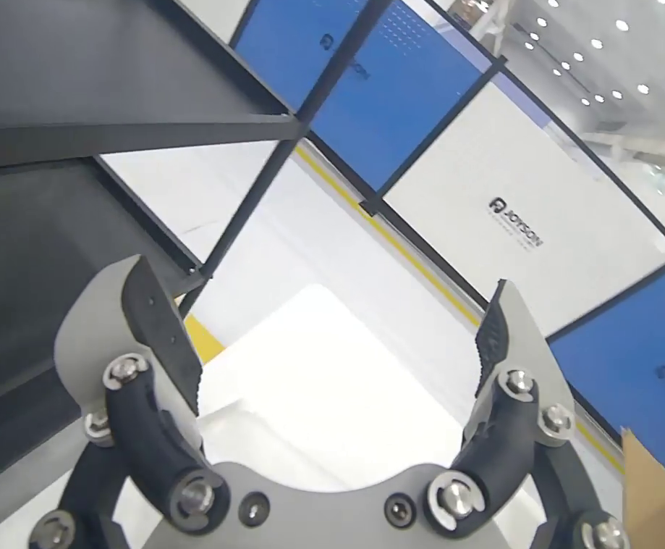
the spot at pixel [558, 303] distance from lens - 7.3 feet.
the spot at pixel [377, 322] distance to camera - 5.6 feet.
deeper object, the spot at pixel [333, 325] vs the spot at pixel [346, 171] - The spot at pixel [346, 171].
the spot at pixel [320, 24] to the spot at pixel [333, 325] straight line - 7.5 feet.
